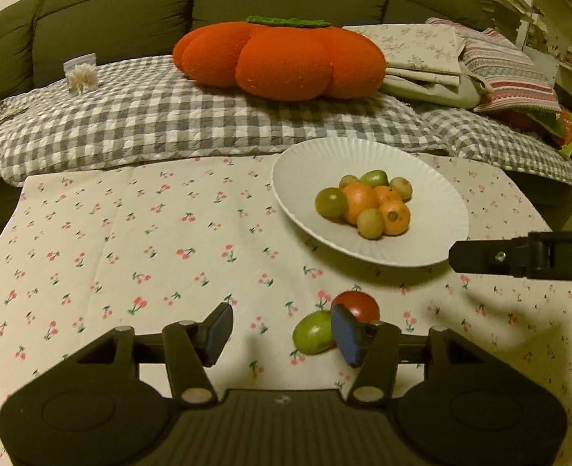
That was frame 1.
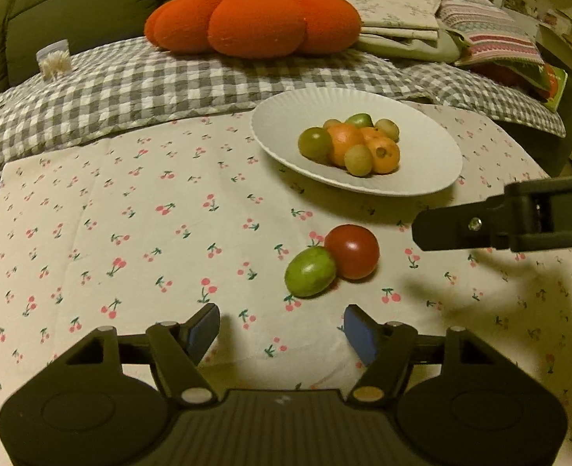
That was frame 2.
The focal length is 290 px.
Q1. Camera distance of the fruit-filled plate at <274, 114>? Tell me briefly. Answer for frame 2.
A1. Roughly 11.3 inches from the viewpoint.

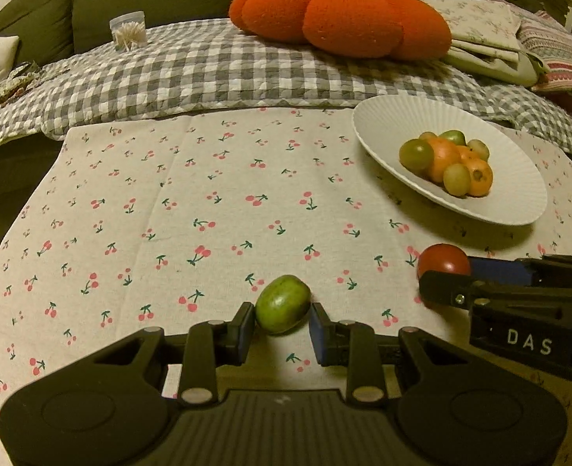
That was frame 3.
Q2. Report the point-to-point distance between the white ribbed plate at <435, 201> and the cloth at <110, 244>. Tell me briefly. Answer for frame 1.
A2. roughly 13.6 inches

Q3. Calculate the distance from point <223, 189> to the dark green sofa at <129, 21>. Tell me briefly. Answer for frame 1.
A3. Close to 28.9 inches.

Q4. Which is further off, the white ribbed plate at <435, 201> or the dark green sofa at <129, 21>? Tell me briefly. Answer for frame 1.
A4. The dark green sofa lies farther out.

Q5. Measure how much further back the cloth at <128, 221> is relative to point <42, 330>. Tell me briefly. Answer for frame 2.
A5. Just about 2.9 inches.

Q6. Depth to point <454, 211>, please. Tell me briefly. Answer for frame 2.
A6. Somewhere near 4.6 inches.

